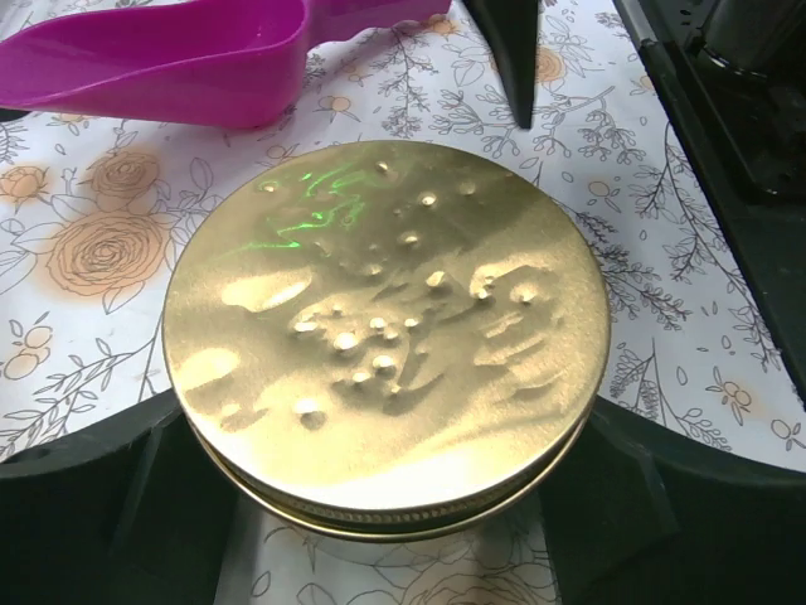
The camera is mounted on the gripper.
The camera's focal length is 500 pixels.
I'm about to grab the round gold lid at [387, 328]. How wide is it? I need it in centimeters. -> Something like 7.7 centimeters.
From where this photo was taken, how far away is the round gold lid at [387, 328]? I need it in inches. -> Looks like 3.3 inches.
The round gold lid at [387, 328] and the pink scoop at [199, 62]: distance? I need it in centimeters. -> Best guess: 13.3 centimeters.
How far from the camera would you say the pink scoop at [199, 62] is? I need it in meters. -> Estimated at 0.164 meters.
